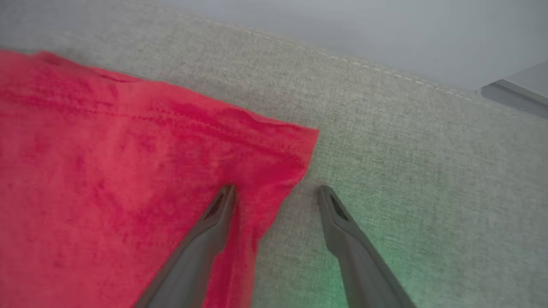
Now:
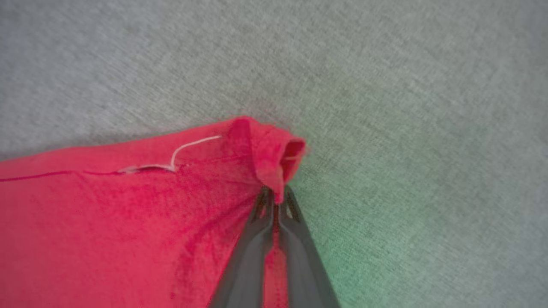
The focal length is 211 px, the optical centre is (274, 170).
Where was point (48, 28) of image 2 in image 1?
out of view
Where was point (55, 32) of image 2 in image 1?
out of view
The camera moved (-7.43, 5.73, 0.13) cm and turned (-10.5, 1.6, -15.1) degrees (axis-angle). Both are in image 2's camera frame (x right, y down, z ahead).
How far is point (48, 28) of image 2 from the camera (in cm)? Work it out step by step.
Same point in image 1: out of view, so can't triangulate
Estimated depth ~ 8.5 cm
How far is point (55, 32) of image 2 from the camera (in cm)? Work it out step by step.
Same point in image 1: out of view, so can't triangulate
Estimated depth ~ 8.6 cm
